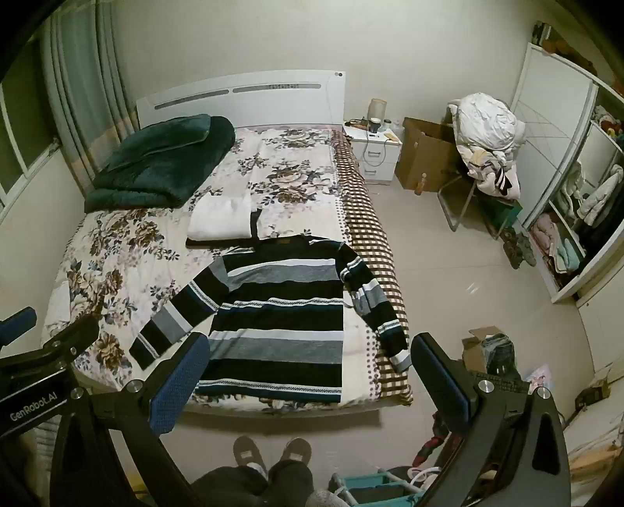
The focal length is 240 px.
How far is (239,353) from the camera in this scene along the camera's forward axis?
62.3 cm

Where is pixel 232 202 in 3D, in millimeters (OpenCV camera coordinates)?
(-280, -228, 826)

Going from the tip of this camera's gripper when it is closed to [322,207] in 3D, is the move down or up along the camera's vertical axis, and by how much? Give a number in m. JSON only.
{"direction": "up", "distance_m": 0.261}

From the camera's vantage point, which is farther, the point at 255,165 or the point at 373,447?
the point at 255,165

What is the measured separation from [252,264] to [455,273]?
121.6 centimetres

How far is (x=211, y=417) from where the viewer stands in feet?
2.67

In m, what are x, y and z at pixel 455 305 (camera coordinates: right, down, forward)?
(0.832, 0.235, 1.165)

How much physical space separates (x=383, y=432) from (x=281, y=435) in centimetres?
43.2

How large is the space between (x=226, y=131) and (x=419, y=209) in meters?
1.39

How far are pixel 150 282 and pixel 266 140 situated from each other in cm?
104.2

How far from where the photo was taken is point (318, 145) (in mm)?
1260

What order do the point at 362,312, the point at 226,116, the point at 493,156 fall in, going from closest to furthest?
the point at 362,312, the point at 493,156, the point at 226,116

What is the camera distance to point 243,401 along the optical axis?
0.56 metres

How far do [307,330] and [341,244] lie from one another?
12.08 inches

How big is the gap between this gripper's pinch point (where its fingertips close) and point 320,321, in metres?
0.56

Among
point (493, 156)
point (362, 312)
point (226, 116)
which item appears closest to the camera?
point (362, 312)

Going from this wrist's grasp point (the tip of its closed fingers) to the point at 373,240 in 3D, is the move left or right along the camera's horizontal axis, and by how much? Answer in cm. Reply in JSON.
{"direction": "right", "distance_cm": 22.9}

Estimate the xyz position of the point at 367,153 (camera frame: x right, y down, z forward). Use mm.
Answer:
(399, -756, 1481)

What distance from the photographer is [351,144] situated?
1.43m

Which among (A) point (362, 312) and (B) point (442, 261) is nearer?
(A) point (362, 312)

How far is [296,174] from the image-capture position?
3.485 ft

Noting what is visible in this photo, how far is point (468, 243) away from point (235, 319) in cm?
158.0

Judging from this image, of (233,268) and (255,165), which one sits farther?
(255,165)

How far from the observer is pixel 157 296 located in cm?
66.8

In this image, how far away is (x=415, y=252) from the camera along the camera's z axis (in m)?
1.37

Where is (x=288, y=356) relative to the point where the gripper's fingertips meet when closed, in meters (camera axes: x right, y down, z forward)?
(-0.055, 0.214, 0.489)

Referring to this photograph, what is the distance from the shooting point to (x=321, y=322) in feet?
2.19
